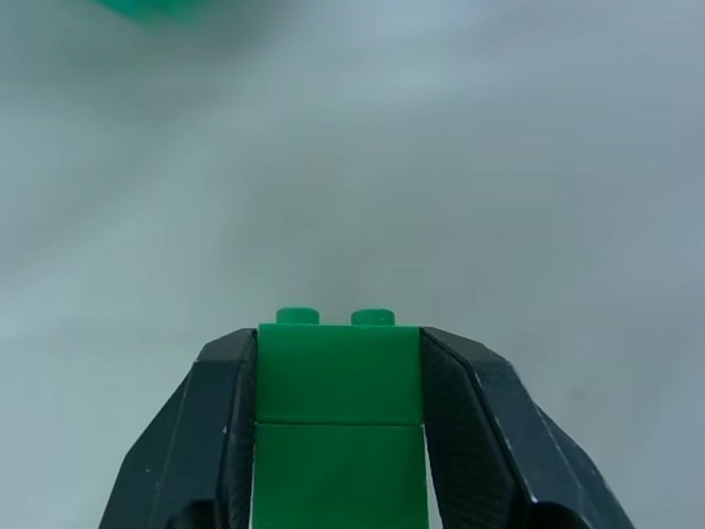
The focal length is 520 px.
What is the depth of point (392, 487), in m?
0.088
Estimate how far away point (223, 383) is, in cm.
7.0
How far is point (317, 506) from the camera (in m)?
0.088
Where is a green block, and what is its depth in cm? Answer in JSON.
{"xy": [321, 374], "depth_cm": 9.0}
